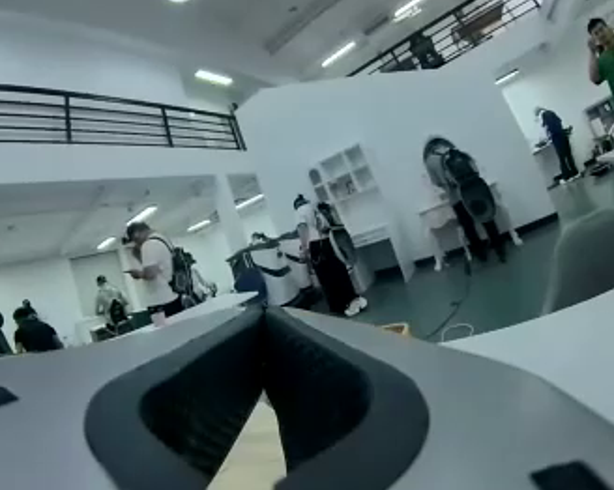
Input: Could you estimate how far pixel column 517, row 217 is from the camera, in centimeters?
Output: 310.2
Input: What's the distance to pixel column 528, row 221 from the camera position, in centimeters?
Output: 304.5
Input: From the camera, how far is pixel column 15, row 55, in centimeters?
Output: 198.7
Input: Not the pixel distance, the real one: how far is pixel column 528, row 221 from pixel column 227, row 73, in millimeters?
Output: 6284
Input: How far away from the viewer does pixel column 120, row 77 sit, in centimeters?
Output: 331.8
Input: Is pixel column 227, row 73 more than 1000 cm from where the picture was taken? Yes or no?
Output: No
